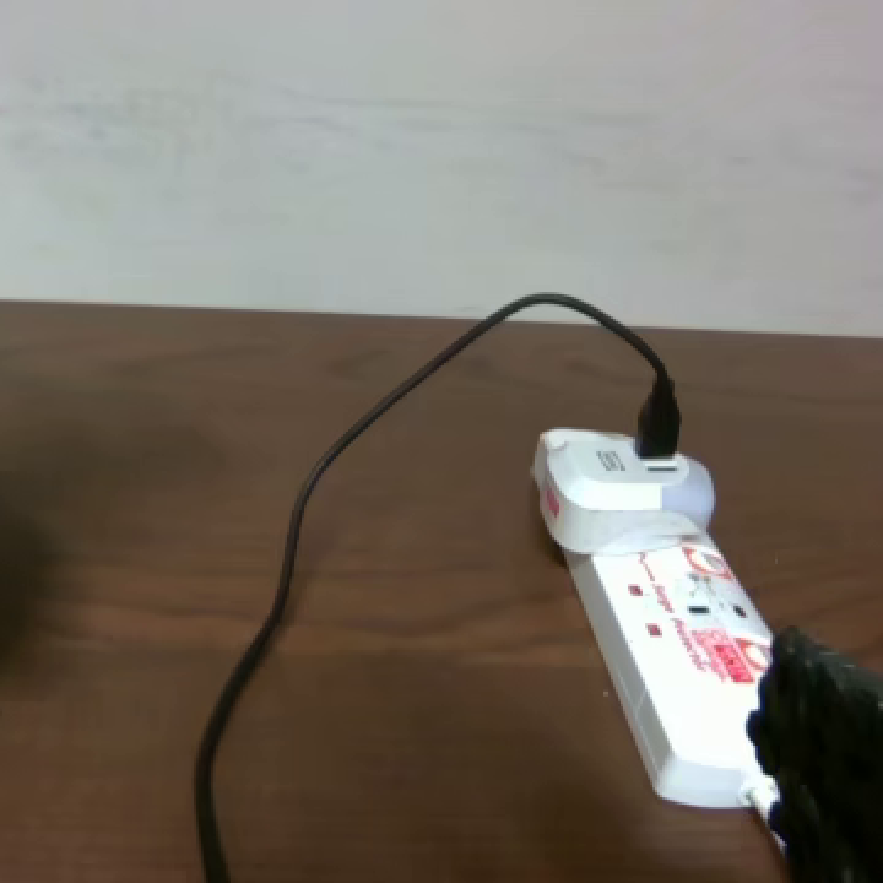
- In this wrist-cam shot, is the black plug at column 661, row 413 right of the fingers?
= Yes.
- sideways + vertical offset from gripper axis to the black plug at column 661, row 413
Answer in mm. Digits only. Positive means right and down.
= 133, 58
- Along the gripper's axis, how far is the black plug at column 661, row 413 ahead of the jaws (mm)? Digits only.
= 237
